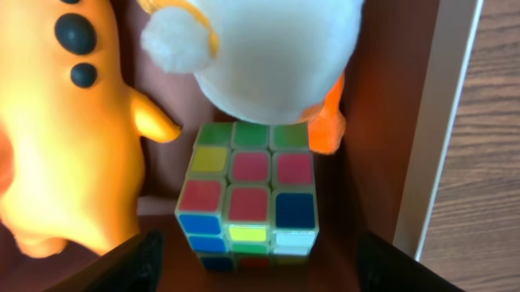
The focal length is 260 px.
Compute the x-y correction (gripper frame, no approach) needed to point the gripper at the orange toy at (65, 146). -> left: 0.083 m; up: 0.023 m
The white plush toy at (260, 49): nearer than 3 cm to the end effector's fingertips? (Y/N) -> N
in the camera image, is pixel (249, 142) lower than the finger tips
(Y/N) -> N
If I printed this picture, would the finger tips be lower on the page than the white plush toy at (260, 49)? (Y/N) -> Y
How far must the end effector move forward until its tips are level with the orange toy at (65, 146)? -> 0.030 m
